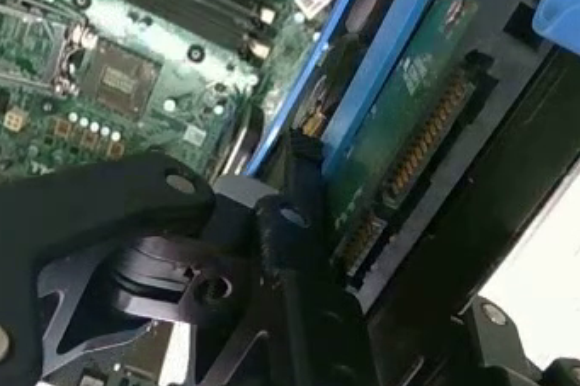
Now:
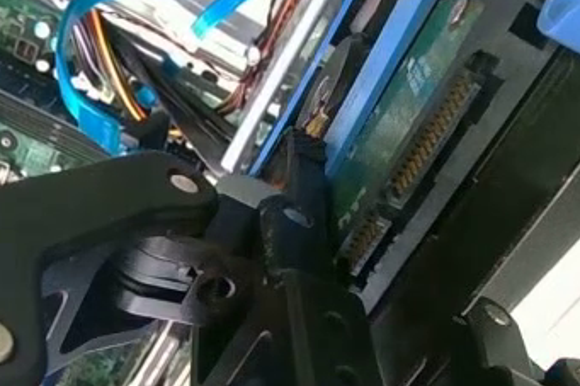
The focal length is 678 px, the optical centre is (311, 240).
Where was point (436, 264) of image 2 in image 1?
moved
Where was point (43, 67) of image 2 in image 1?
out of view
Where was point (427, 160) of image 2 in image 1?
moved
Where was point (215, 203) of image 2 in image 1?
on the gripper
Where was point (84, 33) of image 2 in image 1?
out of view
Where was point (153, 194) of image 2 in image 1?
on the gripper
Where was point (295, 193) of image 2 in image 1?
on the gripper
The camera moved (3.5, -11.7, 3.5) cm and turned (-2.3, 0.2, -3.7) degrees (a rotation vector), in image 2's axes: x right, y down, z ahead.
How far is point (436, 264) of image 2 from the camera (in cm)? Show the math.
Match in image 1: it moved, so can't triangulate
Estimated depth ≈ 12.0 cm
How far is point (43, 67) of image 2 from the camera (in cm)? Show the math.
Match in image 1: out of view, so can't triangulate
Estimated depth ≈ 33.2 cm
